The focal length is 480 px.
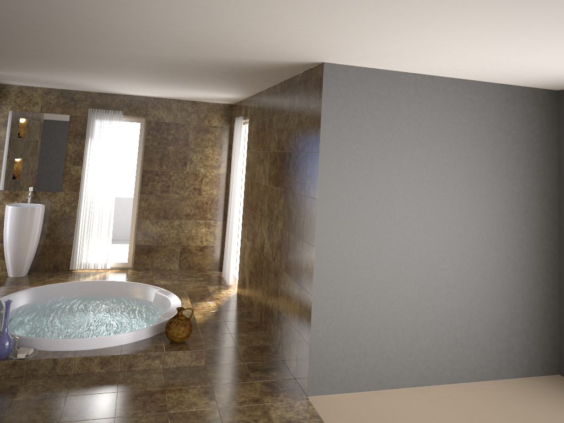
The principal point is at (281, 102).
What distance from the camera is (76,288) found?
5.29 metres

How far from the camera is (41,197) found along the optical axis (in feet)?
21.5

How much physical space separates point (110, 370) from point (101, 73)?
2819mm

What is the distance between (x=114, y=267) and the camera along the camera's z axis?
683 cm

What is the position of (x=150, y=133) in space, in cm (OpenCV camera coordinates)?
(-195, 47, 703)

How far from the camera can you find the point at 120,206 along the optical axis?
9226 millimetres

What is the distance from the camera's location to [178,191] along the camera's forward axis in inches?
278

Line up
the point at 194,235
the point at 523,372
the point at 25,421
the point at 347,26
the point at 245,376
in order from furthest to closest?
the point at 194,235
the point at 523,372
the point at 245,376
the point at 25,421
the point at 347,26

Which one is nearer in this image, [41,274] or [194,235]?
[41,274]

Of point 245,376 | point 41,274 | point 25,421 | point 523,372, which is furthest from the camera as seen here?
point 41,274

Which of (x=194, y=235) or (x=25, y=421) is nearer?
(x=25, y=421)

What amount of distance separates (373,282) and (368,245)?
0.96 feet

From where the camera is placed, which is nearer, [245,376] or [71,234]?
[245,376]

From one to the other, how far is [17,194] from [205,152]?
8.50 ft

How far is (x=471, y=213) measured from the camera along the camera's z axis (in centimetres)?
404

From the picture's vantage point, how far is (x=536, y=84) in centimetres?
419

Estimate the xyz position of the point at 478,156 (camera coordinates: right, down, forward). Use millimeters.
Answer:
(1696, 468, 4112)

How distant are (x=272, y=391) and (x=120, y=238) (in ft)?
21.1

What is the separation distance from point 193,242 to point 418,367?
13.4 ft

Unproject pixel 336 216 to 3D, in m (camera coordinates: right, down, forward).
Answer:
(0.42, 0.88, 3.69)

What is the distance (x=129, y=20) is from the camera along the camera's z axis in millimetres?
2879

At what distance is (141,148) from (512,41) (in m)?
5.57

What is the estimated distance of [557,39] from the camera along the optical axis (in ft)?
8.99
